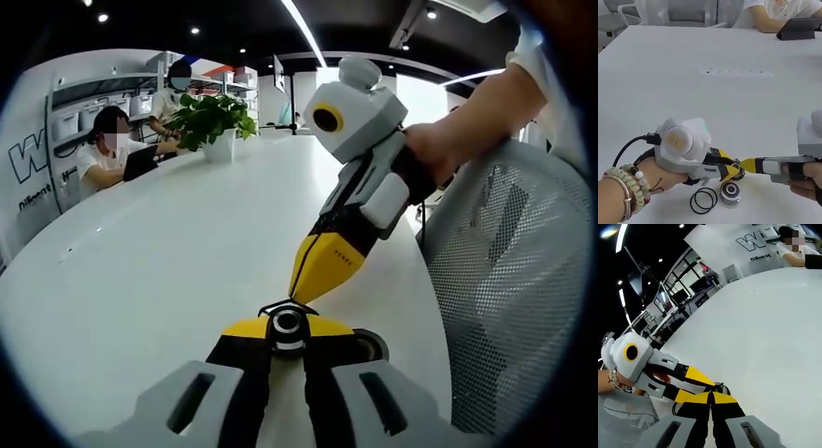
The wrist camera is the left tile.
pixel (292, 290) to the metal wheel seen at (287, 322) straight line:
2.3 centimeters
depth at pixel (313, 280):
11.0 centimeters
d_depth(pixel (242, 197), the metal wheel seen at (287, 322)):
24.8 centimeters
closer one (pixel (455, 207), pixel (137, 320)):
pixel (137, 320)
